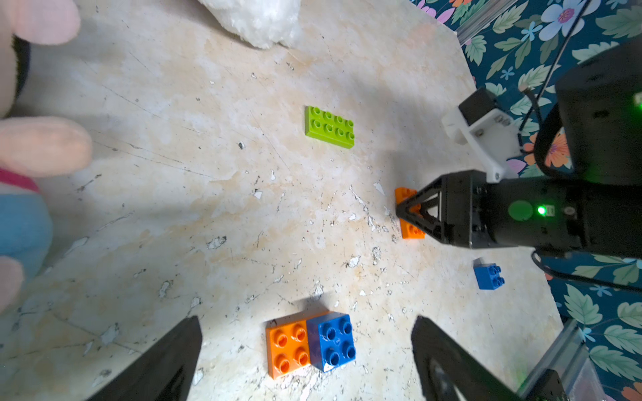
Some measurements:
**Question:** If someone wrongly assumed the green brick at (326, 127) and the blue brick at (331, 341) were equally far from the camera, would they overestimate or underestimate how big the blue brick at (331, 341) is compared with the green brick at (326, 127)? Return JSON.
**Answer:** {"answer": "overestimate"}

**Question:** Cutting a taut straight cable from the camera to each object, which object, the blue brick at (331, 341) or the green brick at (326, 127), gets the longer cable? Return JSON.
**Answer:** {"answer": "the green brick"}

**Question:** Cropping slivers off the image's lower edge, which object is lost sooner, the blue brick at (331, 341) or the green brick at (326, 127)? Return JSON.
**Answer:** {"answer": "the blue brick"}

